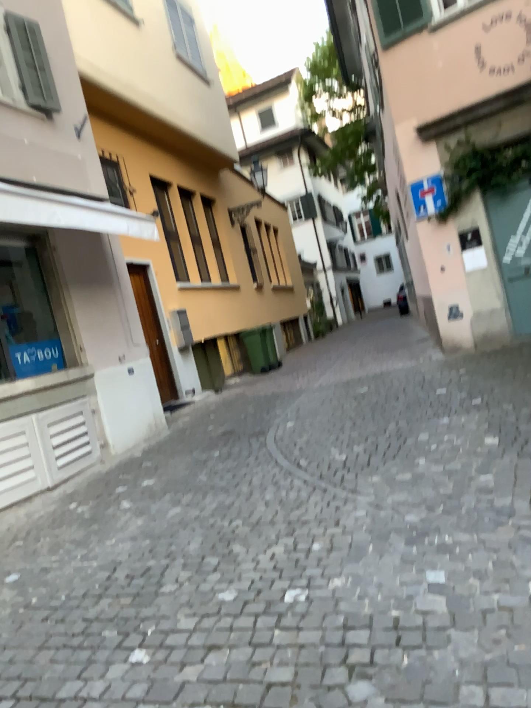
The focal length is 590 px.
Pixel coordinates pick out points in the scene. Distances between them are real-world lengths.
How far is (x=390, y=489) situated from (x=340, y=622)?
1488mm

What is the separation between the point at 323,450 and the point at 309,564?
1.82 meters

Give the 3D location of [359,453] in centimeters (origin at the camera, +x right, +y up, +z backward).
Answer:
(75, -84, -461)

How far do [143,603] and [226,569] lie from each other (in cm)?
45

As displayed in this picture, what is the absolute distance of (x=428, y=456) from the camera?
4.19 meters

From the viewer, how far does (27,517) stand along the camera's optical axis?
4.72 meters

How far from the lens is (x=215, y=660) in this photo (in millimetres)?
2271

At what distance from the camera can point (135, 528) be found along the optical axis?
3967 mm

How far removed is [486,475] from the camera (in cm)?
357

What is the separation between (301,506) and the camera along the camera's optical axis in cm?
387

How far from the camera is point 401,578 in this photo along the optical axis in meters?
2.69

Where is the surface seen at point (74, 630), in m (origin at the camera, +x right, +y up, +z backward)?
(-0.90, -1.35, -2.78)

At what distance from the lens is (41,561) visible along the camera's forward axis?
146 inches

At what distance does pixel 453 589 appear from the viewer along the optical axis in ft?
8.27

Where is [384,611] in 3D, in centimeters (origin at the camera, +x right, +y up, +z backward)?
(51, -111, -246)

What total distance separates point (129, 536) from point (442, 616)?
218cm
